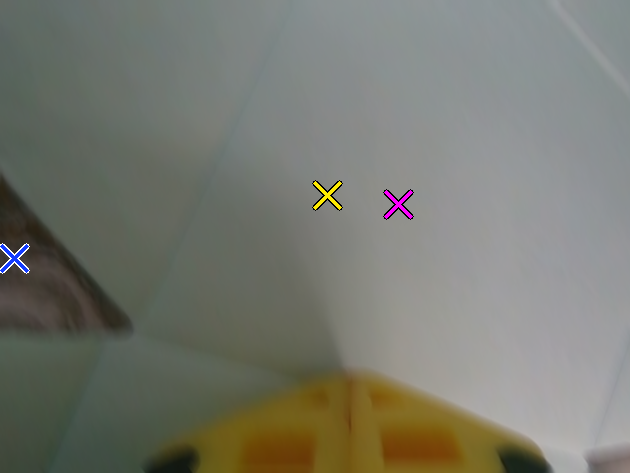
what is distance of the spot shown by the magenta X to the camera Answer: 3.9 in.
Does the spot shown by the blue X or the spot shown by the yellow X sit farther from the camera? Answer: The spot shown by the yellow X.
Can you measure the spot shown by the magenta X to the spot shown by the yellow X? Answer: 0.7 in.
